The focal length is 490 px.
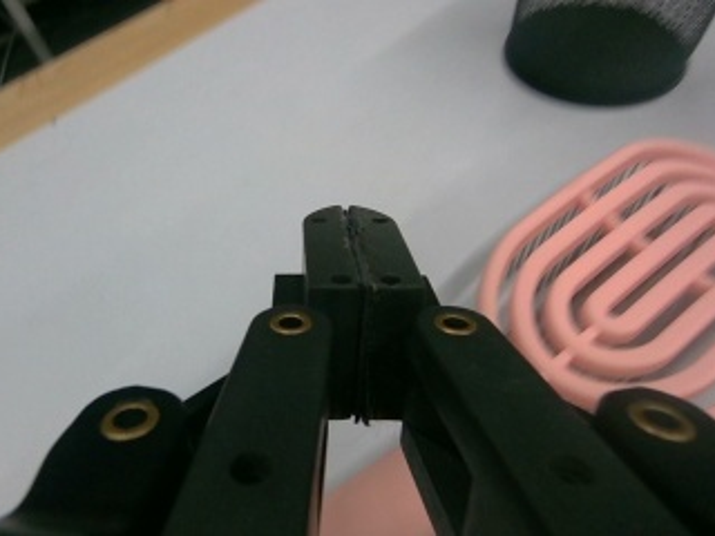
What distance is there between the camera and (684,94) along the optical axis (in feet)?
0.799

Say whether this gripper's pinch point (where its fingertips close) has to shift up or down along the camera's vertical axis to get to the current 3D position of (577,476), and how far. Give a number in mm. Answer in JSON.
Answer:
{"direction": "down", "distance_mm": 20}

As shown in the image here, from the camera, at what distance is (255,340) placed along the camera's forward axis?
7.0 centimetres

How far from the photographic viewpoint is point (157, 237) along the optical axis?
0.211 metres

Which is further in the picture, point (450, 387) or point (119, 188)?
point (119, 188)

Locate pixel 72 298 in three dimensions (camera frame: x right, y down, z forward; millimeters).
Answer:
(-120, 13, 194)

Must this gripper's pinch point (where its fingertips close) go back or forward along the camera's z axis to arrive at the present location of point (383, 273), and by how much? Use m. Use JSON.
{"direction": "back", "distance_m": 0.028}

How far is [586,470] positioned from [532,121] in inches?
8.53

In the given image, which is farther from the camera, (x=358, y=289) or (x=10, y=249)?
(x=10, y=249)

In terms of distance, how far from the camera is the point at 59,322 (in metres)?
0.187

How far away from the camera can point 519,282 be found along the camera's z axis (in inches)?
5.87

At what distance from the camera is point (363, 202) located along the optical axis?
0.216m

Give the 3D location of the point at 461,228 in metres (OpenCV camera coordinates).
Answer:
(0.042, -0.016, 0.205)

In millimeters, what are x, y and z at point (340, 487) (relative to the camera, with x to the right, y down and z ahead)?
(-5, 67, 147)

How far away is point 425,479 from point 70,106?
1.095ft

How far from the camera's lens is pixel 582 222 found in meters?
0.159

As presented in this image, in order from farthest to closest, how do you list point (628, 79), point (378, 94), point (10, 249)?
1. point (378, 94)
2. point (628, 79)
3. point (10, 249)

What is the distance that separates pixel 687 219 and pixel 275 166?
163mm

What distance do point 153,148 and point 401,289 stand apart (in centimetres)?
21.3

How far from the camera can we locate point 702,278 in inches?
6.06

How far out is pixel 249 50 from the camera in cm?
29.8

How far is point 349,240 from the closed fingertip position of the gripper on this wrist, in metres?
0.017

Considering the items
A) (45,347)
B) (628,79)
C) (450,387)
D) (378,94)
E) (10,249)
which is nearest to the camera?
(450,387)

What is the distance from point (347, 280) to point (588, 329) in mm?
89

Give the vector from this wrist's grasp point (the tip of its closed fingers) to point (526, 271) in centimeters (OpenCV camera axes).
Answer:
(5.1, -0.1, 3.9)

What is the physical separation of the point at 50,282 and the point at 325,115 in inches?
6.12

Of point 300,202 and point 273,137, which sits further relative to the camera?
point 273,137
